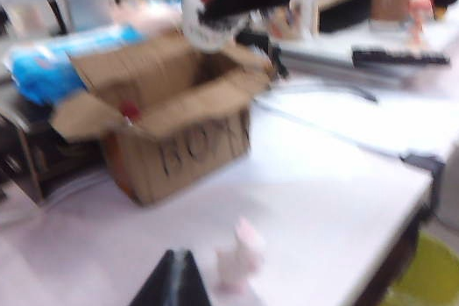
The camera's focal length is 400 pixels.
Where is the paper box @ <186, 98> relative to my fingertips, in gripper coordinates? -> left: 3.3 centimetres, down: 13.7 centimetres, forward: 34.0 centimetres
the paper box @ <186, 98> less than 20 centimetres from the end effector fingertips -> no
